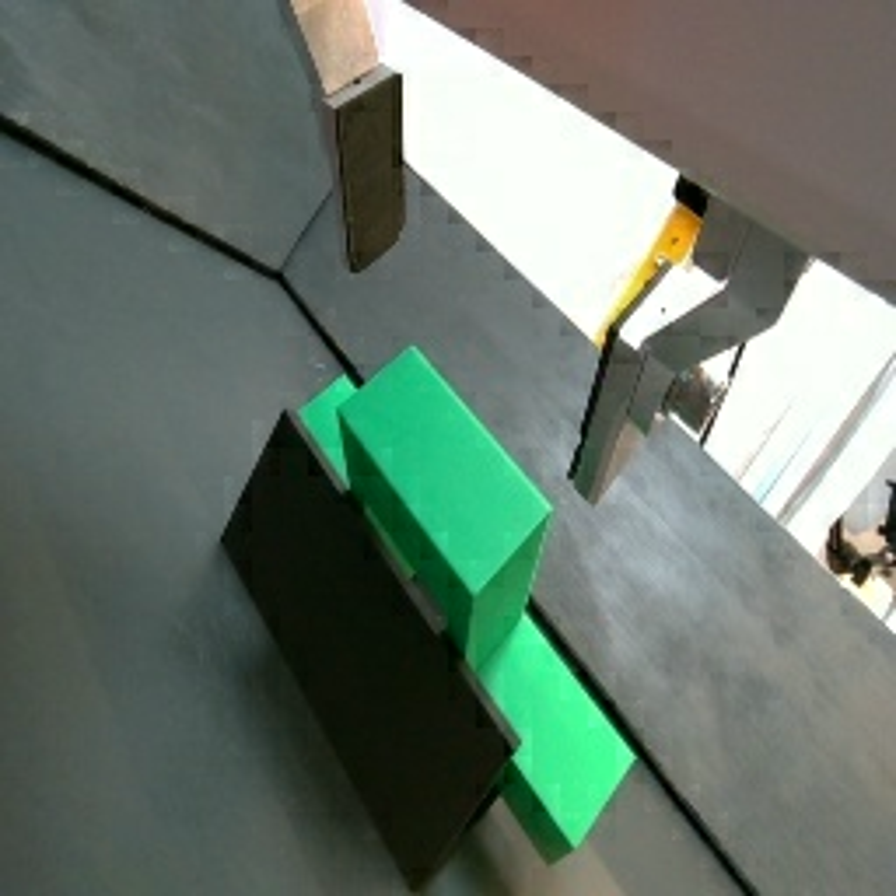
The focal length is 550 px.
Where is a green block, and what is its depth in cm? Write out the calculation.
Location: (456, 505)
Edges: (395, 540), (514, 459)
Size in pixels = sqrt((514 - 395)^2 + (540 - 459)^2) = 144 px
True size: about 4.0 cm
Depth = focal length * true size / size in pixels = 550 * 4.0 / 144 = 15.3 cm
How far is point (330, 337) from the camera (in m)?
0.497
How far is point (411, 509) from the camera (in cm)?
15.0
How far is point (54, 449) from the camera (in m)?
0.185
